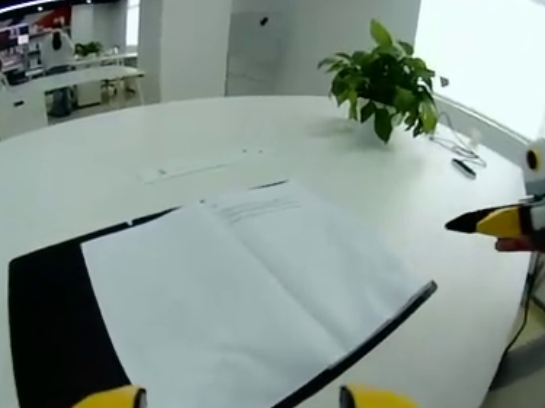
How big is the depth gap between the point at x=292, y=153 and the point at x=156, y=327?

18.0 in.

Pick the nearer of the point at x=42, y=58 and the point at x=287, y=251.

The point at x=287, y=251.

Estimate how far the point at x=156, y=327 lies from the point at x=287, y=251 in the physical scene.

7.2 in.

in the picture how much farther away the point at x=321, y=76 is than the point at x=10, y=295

102.2 in.

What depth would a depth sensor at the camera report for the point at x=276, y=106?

46.0 in.

